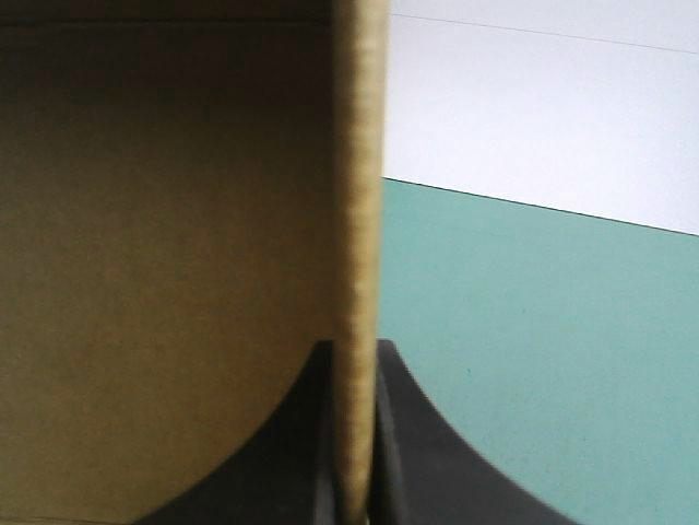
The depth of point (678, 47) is 56.1 centimetres.
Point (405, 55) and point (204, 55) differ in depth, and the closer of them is point (204, 55).
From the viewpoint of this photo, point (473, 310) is 54.5 centimetres away.
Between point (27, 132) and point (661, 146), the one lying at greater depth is point (661, 146).
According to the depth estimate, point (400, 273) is 57.1 centimetres from the camera.
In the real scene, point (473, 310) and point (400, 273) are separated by 8.3 centimetres, point to point.
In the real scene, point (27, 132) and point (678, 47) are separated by 61.1 centimetres, point to point.
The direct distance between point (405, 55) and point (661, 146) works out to 29.7 centimetres.
